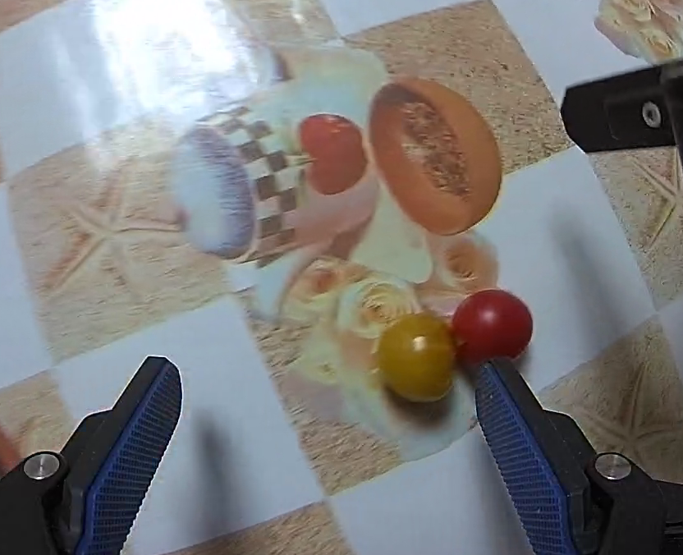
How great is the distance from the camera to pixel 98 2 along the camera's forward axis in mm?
154

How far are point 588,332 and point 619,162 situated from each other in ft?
0.205

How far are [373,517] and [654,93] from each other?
5.25 inches

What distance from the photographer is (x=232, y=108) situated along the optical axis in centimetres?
15.2

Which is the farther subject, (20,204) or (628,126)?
(20,204)

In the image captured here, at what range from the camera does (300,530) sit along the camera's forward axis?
137 mm

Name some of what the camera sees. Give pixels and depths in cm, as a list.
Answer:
- yellow cherry tomato (415, 355): 12.8 cm

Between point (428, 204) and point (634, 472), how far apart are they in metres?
0.101

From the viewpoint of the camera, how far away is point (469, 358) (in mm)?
135

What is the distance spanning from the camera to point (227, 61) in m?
0.154

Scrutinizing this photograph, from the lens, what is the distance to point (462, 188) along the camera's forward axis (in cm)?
15.4

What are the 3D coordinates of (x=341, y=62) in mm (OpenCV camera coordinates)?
(0, -71, 157)

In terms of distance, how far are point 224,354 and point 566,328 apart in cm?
10.6

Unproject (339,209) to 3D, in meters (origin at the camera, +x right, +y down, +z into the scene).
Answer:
(-0.001, -0.020, 0.150)

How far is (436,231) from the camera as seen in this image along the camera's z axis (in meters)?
0.151

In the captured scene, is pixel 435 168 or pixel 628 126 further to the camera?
pixel 435 168

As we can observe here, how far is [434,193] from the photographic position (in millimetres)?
153

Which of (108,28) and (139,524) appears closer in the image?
(139,524)
